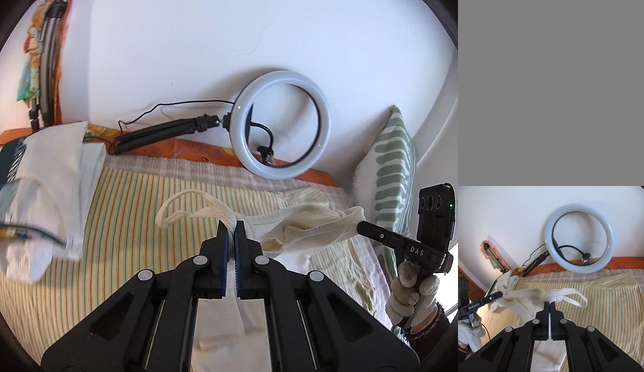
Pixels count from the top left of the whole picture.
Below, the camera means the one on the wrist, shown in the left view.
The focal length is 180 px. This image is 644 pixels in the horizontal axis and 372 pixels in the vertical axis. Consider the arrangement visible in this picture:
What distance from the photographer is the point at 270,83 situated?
0.969 ft

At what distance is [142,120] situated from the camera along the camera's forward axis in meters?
0.325

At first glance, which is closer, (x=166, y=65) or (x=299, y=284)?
(x=299, y=284)

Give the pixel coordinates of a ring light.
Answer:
(283, 122)

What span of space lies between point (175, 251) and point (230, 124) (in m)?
0.244

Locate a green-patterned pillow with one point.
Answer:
(395,175)

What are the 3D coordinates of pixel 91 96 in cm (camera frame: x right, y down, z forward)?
(-28.4, -17.3, 24.4)

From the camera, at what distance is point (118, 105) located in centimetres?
28.4

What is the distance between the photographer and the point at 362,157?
59.3 centimetres

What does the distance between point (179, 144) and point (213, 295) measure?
0.348 meters

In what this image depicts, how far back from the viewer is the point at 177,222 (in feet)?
0.792

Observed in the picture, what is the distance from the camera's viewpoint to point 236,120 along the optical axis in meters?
0.320

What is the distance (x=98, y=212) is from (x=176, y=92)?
0.840ft

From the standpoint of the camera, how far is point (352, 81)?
1.089ft

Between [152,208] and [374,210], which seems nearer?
[152,208]

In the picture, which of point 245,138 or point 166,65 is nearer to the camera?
point 166,65

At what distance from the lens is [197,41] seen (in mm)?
234

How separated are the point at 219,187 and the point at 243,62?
246 millimetres

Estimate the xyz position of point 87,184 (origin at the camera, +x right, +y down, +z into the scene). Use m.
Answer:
(-0.194, 0.005, 0.182)
